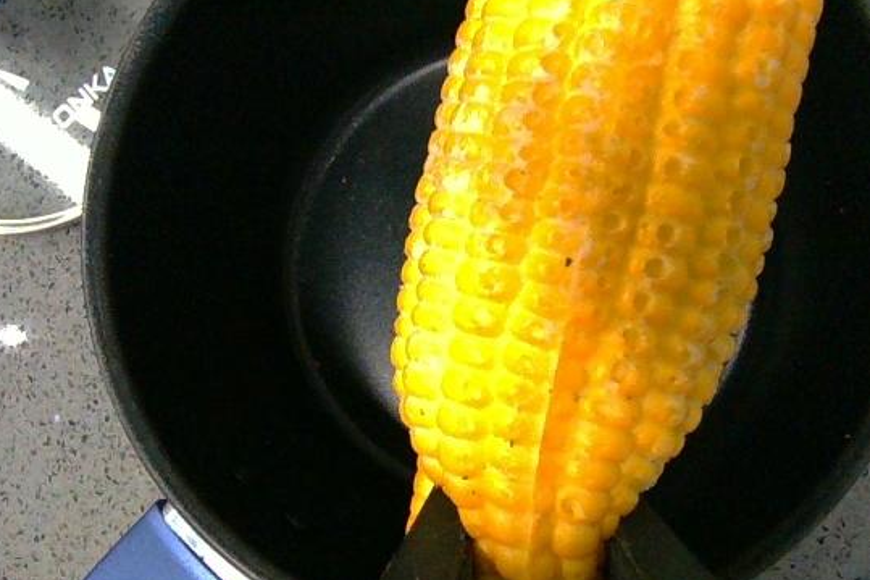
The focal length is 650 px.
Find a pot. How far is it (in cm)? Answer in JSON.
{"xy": [259, 149], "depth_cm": 18.7}
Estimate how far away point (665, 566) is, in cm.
7.3
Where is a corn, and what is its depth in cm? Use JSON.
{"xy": [604, 173], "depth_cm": 7.6}
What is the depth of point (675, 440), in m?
0.080
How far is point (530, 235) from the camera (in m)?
0.078
